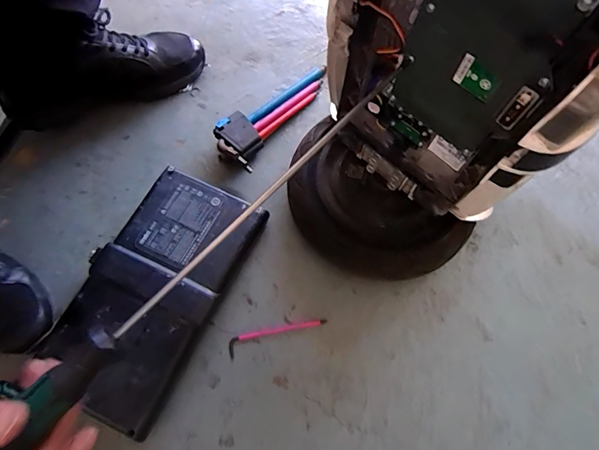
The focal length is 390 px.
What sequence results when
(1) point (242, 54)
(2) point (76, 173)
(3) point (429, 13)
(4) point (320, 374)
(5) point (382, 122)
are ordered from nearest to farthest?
(3) point (429, 13) → (5) point (382, 122) → (4) point (320, 374) → (2) point (76, 173) → (1) point (242, 54)

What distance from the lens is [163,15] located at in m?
0.666

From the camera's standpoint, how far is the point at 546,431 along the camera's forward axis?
451 millimetres

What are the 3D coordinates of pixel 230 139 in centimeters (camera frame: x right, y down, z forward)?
(-9.7, -11.9, 53.9)

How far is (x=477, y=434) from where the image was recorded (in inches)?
17.59

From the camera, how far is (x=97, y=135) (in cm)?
57.7

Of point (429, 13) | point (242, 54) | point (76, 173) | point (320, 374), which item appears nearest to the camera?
point (429, 13)

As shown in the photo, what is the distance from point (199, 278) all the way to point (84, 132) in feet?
0.988

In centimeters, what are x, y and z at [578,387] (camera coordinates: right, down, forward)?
(33.7, 19.6, 46.6)

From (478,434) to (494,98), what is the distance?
0.378 metres

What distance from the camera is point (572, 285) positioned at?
1.665 feet

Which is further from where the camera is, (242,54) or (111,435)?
(242,54)

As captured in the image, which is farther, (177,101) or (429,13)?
(177,101)

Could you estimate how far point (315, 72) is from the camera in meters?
0.621

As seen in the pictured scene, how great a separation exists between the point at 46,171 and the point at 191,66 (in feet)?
0.867

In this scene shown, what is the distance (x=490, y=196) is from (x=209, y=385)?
37.7cm

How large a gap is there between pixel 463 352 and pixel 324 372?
172 millimetres

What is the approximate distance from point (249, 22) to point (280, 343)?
527 mm

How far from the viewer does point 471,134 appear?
0.328 metres

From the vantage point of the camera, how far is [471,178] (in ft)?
1.223

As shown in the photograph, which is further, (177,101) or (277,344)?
(177,101)

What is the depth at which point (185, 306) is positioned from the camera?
45.7cm

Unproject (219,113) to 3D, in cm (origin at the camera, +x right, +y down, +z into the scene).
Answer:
(-12.5, -17.2, 59.9)
